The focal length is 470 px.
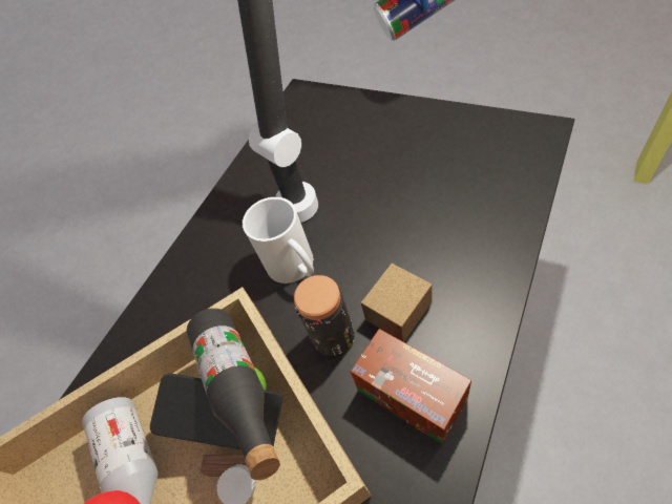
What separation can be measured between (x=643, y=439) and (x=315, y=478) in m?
1.00

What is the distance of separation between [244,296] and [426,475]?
321mm

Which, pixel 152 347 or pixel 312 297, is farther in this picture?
pixel 152 347

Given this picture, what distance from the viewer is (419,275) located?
700 mm

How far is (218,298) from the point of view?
737 millimetres

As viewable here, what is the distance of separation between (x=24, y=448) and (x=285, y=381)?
345 millimetres

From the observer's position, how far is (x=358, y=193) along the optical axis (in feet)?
2.66

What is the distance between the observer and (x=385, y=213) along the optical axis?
77.7 centimetres

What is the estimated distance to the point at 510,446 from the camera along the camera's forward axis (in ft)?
3.93

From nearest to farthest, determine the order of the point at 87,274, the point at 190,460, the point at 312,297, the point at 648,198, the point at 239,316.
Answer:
the point at 312,297, the point at 190,460, the point at 239,316, the point at 648,198, the point at 87,274

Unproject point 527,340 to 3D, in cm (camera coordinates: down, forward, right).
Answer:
(25.5, 134.5, 55.1)

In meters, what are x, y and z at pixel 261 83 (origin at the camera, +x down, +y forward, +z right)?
(-0.217, 0.602, -0.095)

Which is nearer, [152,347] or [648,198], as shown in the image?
[152,347]

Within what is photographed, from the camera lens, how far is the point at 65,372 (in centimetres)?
154.4

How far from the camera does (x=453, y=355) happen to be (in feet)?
2.04

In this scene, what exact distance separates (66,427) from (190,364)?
17.4 centimetres

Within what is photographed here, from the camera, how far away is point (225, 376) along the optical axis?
1.686ft
